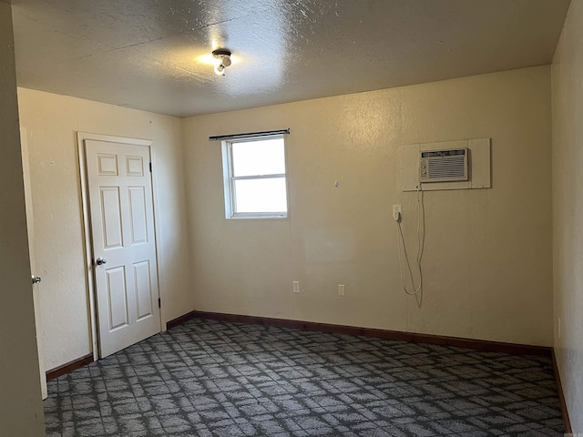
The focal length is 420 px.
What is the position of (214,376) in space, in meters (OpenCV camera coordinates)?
(-0.63, 1.29, 3.43)

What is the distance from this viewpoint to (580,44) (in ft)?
6.22

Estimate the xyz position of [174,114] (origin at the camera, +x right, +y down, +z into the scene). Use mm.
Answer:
(-1319, -1175, 4746)

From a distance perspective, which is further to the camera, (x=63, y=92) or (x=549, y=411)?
(x=63, y=92)

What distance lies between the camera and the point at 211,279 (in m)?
5.00

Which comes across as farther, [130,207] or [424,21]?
[130,207]

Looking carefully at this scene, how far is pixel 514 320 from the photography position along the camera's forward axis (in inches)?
141

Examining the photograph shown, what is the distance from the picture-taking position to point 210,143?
4.85m

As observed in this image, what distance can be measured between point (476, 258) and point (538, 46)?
1.71 m

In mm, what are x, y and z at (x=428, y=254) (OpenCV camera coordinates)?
(1251, 328, 3844)

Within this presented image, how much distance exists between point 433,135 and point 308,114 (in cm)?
126

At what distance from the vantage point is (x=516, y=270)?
3527mm

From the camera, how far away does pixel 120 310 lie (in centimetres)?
411

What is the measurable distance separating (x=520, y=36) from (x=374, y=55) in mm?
896

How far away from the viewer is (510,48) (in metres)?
2.86

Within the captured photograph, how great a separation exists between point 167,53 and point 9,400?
83.1 inches

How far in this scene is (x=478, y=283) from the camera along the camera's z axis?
3672 millimetres

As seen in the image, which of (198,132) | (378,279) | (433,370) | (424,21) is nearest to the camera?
(424,21)

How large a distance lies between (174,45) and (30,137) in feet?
5.30

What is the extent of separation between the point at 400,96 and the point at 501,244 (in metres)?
1.58

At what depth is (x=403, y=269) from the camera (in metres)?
3.96

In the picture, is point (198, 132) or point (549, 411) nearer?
point (549, 411)

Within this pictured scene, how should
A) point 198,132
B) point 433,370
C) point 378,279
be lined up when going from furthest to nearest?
point 198,132 → point 378,279 → point 433,370
